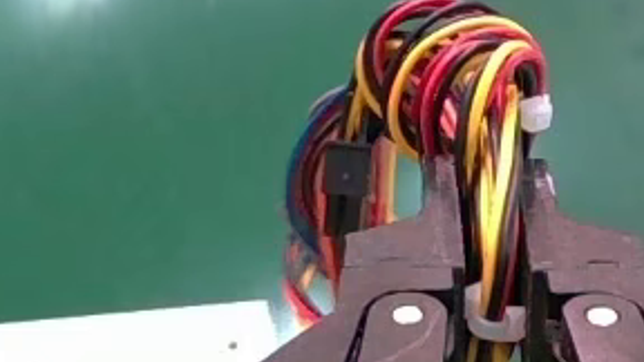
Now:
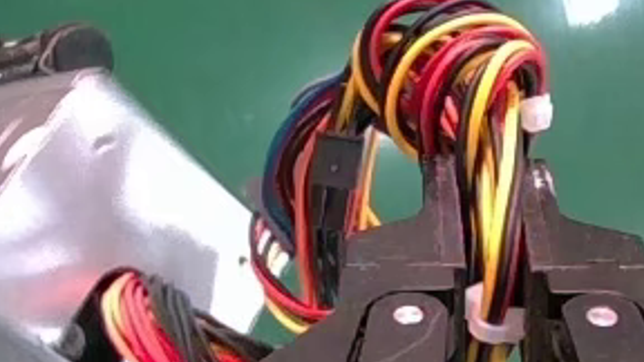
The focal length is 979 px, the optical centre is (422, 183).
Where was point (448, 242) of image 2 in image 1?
on the gripper
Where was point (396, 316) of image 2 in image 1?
on the gripper
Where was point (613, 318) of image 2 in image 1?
on the gripper
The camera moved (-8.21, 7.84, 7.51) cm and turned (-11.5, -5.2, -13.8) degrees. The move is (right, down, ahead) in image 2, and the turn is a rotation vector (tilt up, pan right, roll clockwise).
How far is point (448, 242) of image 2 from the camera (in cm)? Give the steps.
In image 1: it moves with the camera, so can't triangulate
Depth by eye ≈ 13.0 cm
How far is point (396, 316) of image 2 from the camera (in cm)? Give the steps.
In image 1: it moves with the camera, so can't triangulate
Depth by eye ≈ 11.3 cm
